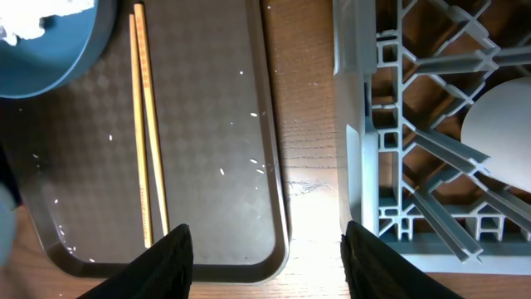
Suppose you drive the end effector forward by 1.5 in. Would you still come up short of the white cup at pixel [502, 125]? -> Yes.
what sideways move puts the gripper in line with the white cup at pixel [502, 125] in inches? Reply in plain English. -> Roughly 5.6 in right.
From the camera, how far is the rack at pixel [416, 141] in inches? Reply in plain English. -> The rack at pixel [416, 141] sits about 8.2 in away.
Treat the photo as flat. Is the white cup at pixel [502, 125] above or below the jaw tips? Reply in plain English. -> In the photo, the white cup at pixel [502, 125] is above the jaw tips.
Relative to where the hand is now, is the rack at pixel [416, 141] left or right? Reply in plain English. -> Right for the rack at pixel [416, 141].
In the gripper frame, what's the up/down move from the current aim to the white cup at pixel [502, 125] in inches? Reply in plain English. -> Target offset 0.7 in up.
